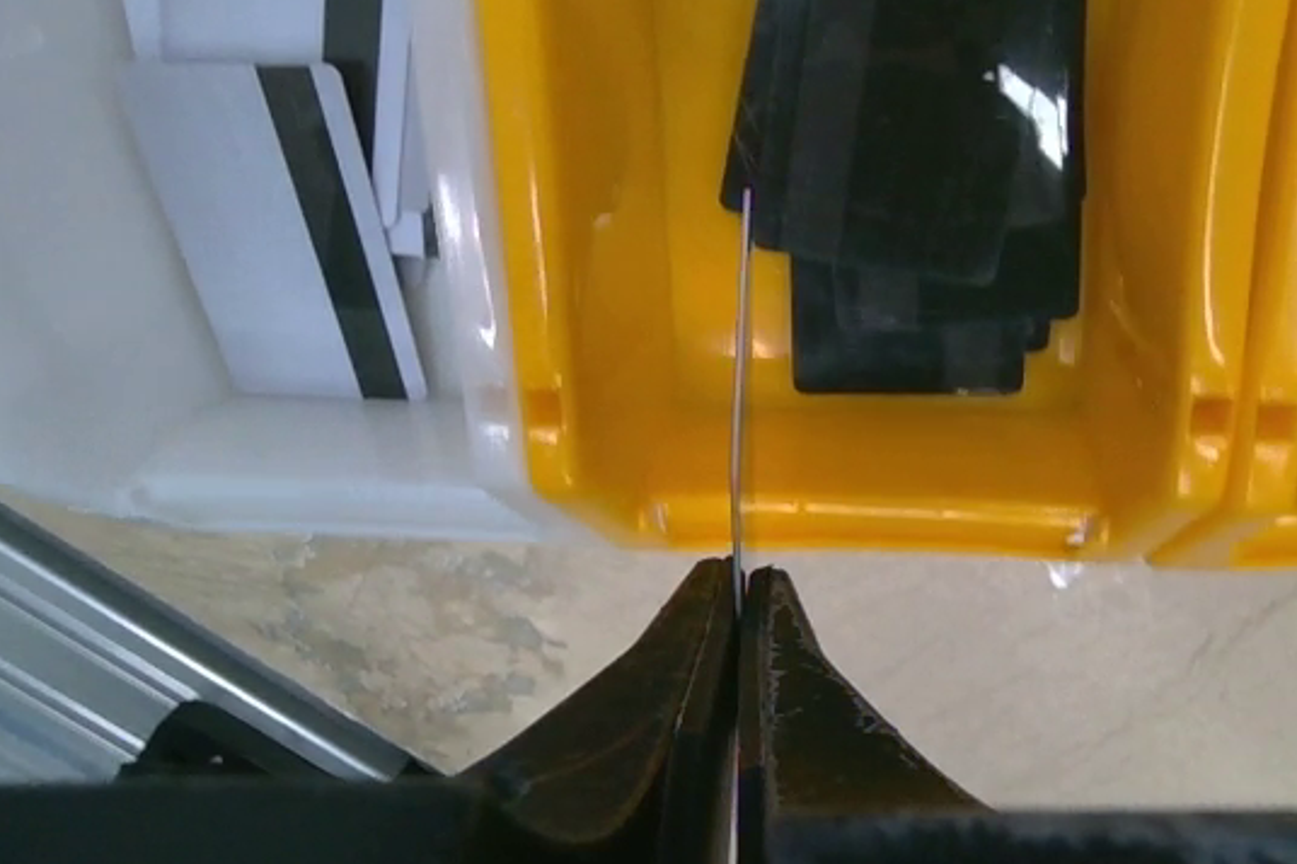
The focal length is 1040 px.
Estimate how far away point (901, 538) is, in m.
0.23
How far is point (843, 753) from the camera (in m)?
0.08
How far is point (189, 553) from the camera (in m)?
0.30
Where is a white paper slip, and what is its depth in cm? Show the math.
Location: (245, 129)
Endpoints: (225, 65), (321, 395)
Span in pixels = sqrt((321 - 225)^2 + (395 - 65)^2) = 344 px
Real span ≈ 8.2 cm
Depth = focal length * real span / span in pixels = 1040 * 8.2 / 344 = 24.8 cm
